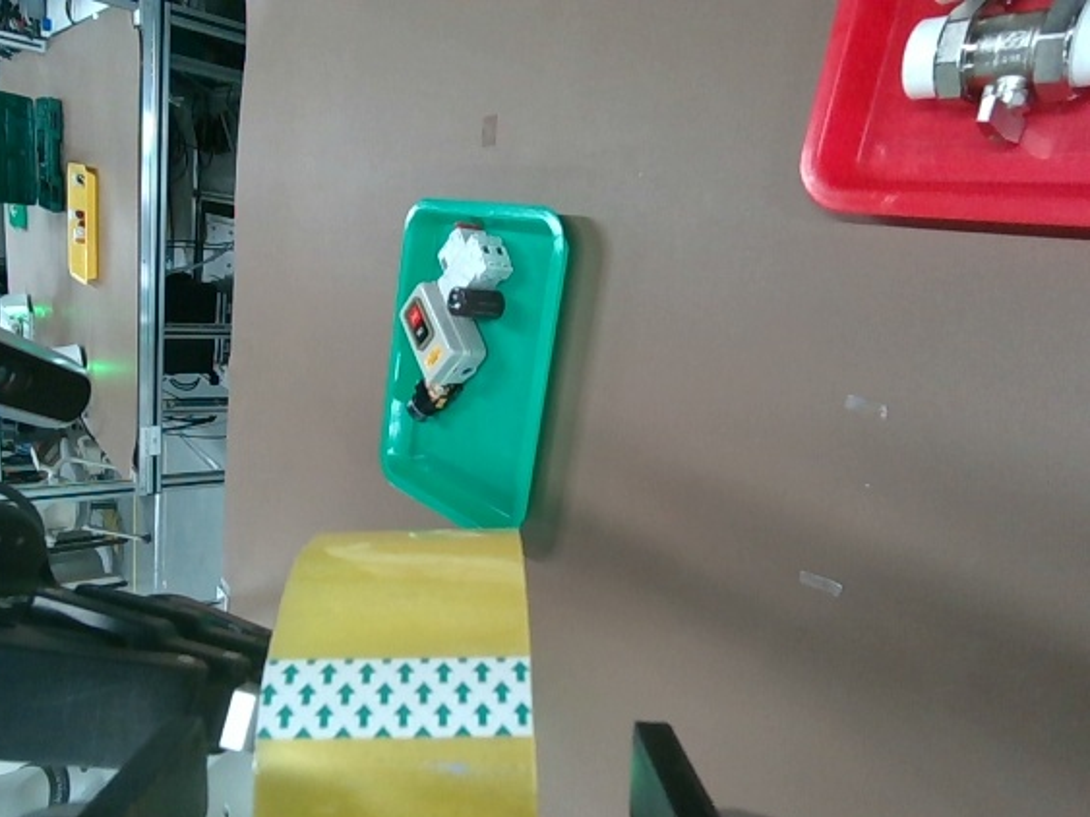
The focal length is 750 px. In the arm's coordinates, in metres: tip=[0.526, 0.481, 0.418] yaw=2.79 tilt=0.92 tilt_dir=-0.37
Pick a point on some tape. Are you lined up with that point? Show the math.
Tape: pixel (401, 775)
Spot straight below the gripper: (1039, 519)
Offset right in the image ≈ 0.025 m (as if seen from straight overhead; perspective puts the point's pixel left of the landing spot)
Offset up in the image ≈ 0.010 m (as if seen from straight overhead; perspective puts the point's pixel below the landing spot)
Image right, in the arm's axes = (cos(yaw), sin(yaw)) = (cos(2.79), sin(2.79)) = (-0.939, 0.344)
Image up, in the arm's axes = (-sin(yaw), cos(yaw)) = (-0.344, -0.939)
Move = offset right × image right + offset up × image up = 0.025 × (-0.939, 0.344) + 0.010 × (-0.344, -0.939) = (-0.027, -0.001) m
New position = tip + move = (0.526, 0.481) + (-0.027, -0.001) = (0.499, 0.480) m
Distance to move = √((-0.027)² + (-0.001)²) = 0.027 m
Lined up (within 0.02 m)? 0.027 ≥ 0.02, so no
